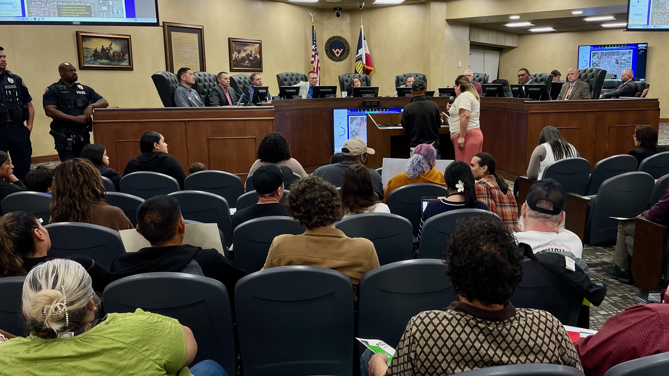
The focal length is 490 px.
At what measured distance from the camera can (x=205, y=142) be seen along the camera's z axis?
600cm

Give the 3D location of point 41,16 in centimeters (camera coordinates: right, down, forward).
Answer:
(-372, -218, 629)

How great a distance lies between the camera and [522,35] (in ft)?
50.6

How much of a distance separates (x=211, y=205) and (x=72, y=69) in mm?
3943

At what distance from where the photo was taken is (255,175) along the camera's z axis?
8.70 feet

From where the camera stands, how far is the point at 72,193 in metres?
2.65

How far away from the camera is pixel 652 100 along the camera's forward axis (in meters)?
6.89

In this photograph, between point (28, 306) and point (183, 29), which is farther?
point (183, 29)

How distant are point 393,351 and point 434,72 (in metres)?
11.1

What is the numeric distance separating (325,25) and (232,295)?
10.8m

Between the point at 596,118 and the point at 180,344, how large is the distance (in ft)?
22.8

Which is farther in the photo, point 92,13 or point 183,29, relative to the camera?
point 183,29

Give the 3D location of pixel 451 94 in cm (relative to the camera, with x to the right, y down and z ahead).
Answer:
(194, -155, 820)

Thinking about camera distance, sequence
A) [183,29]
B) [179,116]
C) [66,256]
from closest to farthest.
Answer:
[66,256] → [179,116] → [183,29]

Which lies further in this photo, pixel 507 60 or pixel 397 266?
pixel 507 60

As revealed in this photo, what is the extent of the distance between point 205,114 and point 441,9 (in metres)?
7.59

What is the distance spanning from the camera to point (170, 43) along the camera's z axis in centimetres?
885

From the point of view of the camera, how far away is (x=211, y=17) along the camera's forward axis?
31.2 ft

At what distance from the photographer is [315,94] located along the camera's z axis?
781cm

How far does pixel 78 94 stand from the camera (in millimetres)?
6008

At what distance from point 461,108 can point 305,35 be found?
6.79 meters

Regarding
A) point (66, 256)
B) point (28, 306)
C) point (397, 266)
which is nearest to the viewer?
point (28, 306)

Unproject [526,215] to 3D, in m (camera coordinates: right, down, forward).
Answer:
(0.88, 0.12, 2.26)
